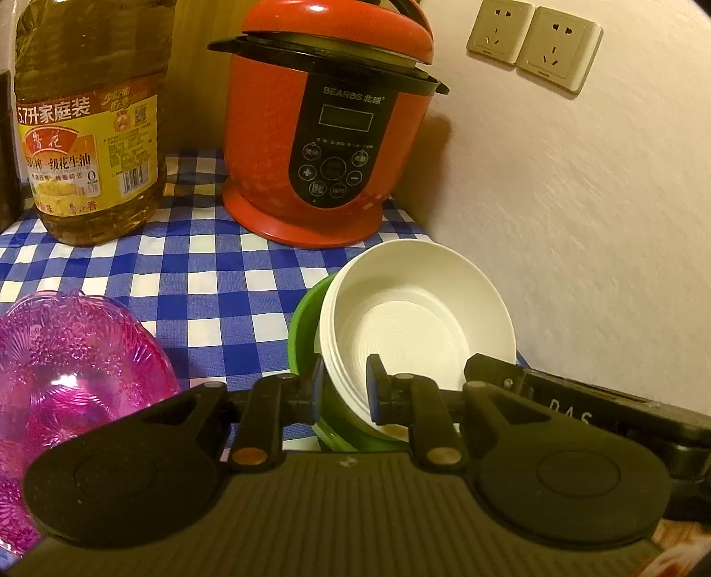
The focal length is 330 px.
Estimate the real-world distance between the surface at (x=437, y=117) and the surface at (x=433, y=440).
433 mm
Which is at less depth: the surface at (x=433, y=440) or the surface at (x=375, y=237)?
the surface at (x=433, y=440)
Work out how far the surface at (x=325, y=271) is from the camera's viewpoint.
332 mm
How far is the surface at (x=437, y=117) from where the picture was taken?
398 mm
Which has the lower depth value, the surface at (x=443, y=260) or the surface at (x=424, y=56)?
the surface at (x=443, y=260)
